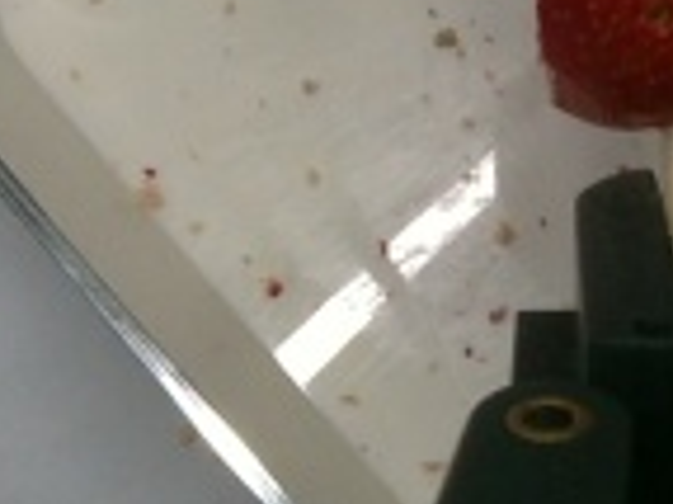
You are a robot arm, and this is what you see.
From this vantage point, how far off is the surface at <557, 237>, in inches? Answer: 4.8 in.
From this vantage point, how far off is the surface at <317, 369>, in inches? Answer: 4.8 in.
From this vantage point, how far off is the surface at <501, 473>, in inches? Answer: 2.6 in.
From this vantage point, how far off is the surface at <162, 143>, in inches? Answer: 5.1 in.
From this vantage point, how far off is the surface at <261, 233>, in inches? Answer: 5.0 in.
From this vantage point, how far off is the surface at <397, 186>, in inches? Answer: 5.0 in.
